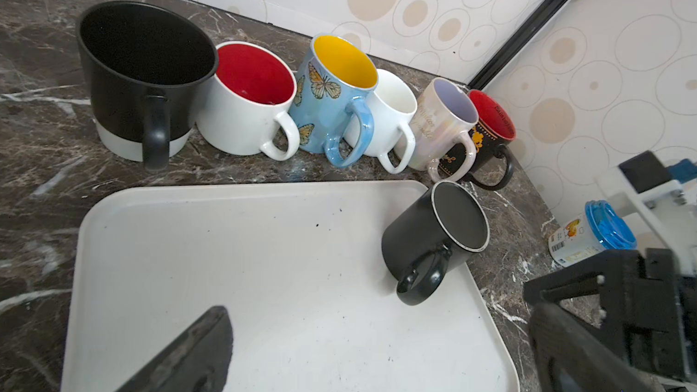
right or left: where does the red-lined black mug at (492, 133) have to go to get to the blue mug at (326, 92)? left
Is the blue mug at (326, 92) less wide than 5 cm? no
